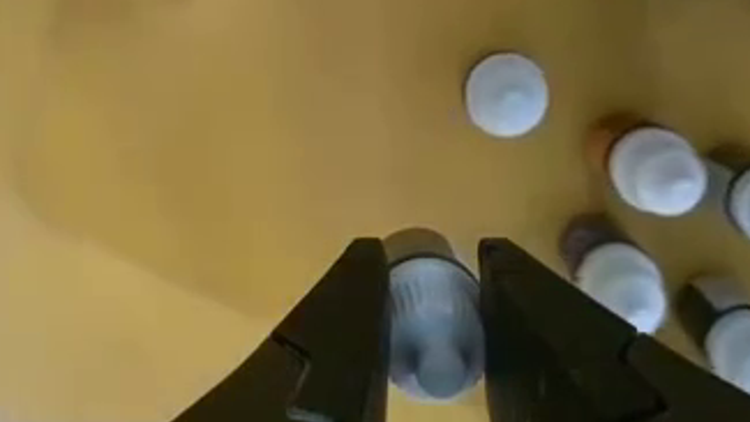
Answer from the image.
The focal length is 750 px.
The real-world width of the white cap at (504, 84) is close to 17 mm.
From the viewpoint of this photo, the yellow tray is 198 mm away.
The white cap at (504, 84) has a depth from the camera of 154 mm.
